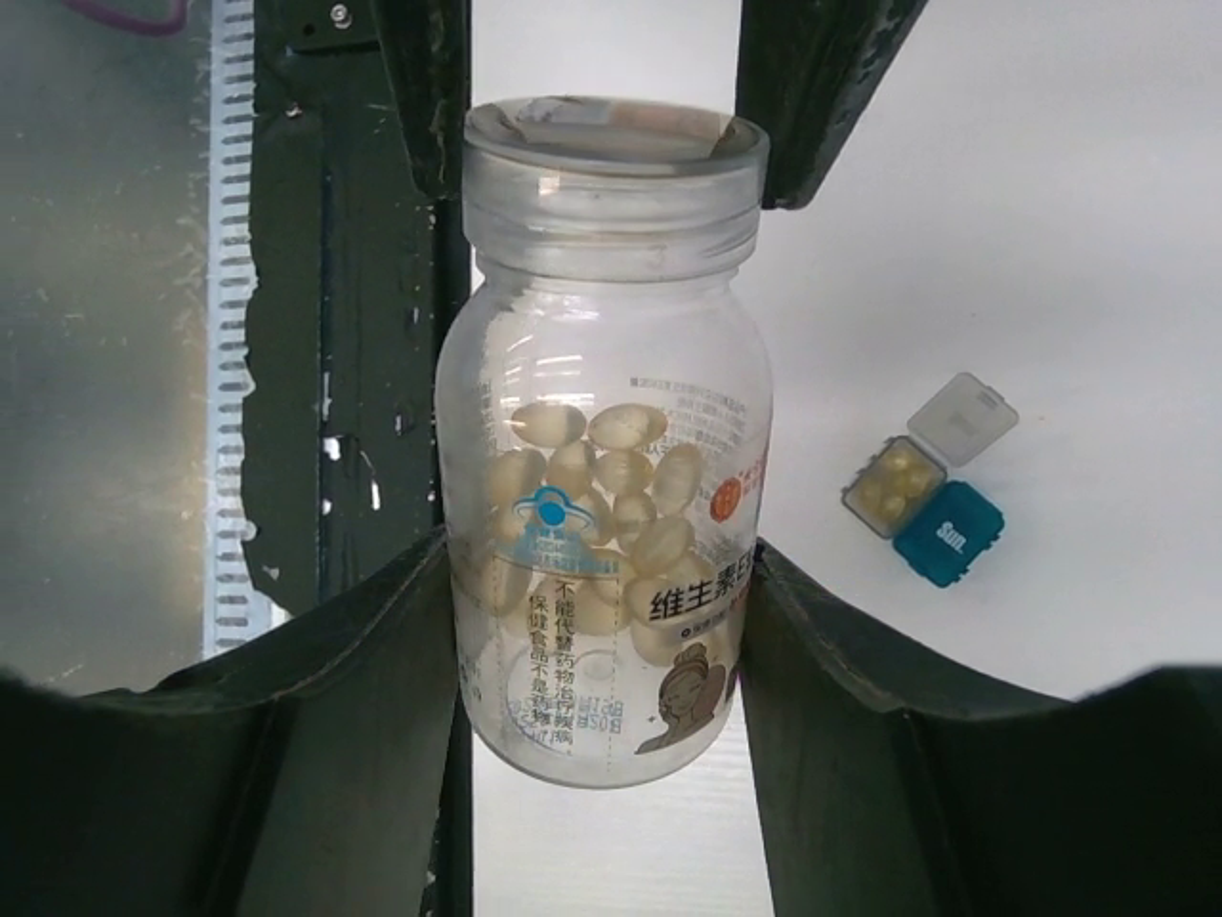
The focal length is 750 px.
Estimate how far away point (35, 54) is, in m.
0.418
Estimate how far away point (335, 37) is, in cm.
37.9
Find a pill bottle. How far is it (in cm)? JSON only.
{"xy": [604, 405], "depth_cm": 9.5}
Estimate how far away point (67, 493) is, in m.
0.401
